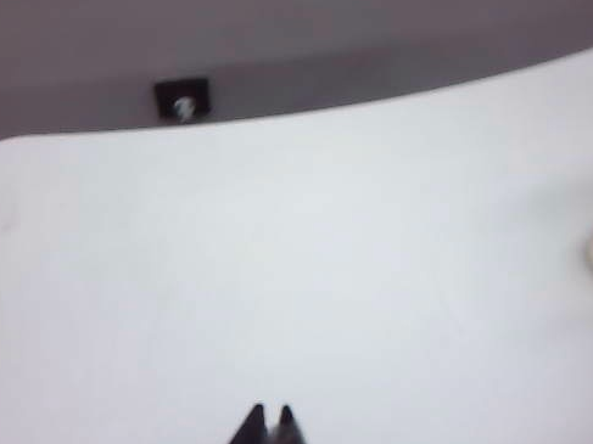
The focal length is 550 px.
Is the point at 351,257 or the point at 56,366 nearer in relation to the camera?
the point at 56,366

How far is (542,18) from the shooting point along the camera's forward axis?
3.147 feet

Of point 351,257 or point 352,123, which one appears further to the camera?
point 352,123

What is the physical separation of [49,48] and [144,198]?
1.513ft

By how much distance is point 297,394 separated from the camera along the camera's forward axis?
0.382m

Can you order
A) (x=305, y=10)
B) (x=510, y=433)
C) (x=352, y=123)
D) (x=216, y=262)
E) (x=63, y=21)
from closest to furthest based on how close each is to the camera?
(x=510, y=433)
(x=216, y=262)
(x=352, y=123)
(x=63, y=21)
(x=305, y=10)

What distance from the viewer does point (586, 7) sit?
0.962m

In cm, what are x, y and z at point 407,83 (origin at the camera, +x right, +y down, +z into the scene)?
(20.9, -26.2, 102.6)

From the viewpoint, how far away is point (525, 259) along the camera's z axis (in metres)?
0.451

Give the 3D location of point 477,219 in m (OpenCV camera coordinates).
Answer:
(0.156, -0.002, 0.470)

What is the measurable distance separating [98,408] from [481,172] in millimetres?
364

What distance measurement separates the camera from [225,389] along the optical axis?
38.1 centimetres

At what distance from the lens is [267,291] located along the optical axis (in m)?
0.422

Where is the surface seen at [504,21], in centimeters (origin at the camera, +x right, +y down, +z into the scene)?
(36.4, -35.1, 94.3)

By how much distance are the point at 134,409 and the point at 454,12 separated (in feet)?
2.621

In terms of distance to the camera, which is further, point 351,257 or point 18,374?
point 351,257

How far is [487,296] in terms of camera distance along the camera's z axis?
0.430 m

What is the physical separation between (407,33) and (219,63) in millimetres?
317

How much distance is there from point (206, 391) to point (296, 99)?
0.705 metres

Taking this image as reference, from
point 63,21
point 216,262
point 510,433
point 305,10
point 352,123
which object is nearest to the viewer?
point 510,433

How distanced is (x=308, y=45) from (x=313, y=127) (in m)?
0.429

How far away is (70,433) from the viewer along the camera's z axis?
0.361 meters

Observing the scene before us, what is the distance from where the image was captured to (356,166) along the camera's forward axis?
0.493 m
